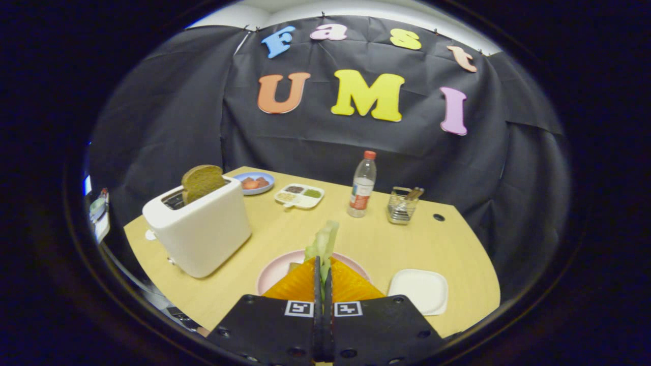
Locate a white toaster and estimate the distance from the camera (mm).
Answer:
(199,229), 196 mm

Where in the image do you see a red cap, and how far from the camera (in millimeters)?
(370, 155), 441 millimeters

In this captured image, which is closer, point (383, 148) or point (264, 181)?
point (264, 181)

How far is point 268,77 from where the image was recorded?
710mm

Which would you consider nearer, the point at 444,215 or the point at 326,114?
the point at 444,215

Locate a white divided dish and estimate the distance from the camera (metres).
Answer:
[300,195], 0.567 metres

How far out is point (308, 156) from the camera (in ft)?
2.79

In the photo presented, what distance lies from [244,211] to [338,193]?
1.352 ft

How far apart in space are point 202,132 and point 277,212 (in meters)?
0.80

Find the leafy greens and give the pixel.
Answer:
(325,243)

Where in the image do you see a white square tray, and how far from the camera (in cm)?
(419, 290), 23.3 cm

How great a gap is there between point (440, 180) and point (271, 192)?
2.787 ft

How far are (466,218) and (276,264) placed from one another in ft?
3.59

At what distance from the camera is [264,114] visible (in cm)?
79.9

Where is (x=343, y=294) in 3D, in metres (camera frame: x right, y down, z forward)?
(0.008, 0.075, 0.078)

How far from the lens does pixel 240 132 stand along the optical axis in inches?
33.76

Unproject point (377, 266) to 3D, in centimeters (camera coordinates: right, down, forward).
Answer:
(10.7, 20.6, 31.7)

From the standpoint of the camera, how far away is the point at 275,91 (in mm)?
745

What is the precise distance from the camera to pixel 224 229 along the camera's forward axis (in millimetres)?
257

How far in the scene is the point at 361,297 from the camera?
7.3 centimetres

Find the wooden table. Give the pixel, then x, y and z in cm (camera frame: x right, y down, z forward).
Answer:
(285,234), at (-11.6, 13.9, 39.4)

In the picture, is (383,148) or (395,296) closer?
(395,296)

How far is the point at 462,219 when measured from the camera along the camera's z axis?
0.53 m
